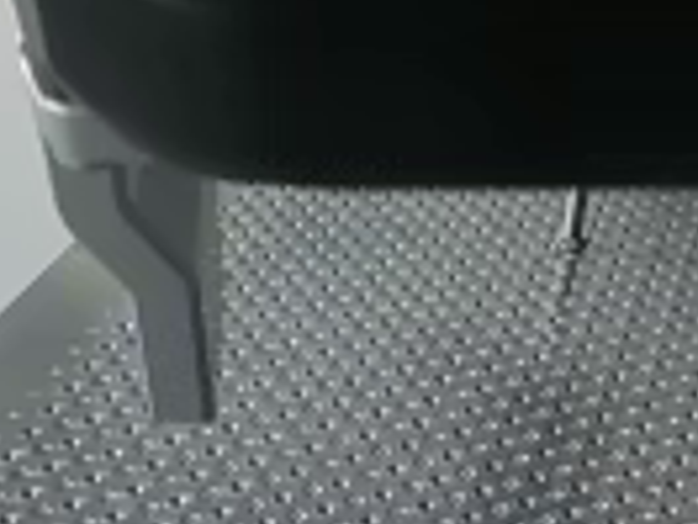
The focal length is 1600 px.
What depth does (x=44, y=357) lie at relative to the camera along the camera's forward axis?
0.772 metres

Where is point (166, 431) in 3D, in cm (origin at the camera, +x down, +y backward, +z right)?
(7.7, -72.6, -8.3)

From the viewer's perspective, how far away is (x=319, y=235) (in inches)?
35.48

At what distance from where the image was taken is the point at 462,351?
0.804m

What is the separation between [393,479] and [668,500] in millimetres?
123

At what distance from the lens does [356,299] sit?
842mm

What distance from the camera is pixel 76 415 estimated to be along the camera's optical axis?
0.732m

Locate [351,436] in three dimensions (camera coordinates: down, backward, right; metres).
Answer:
(0.080, -0.733, 0.001)

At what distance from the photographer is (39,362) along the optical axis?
768 mm

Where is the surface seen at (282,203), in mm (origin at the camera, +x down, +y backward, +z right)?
(-34, -932, -38)

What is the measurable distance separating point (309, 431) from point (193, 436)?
0.177 ft

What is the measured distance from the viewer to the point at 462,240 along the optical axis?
910mm

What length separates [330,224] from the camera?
915 mm

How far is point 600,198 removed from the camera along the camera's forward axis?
965mm
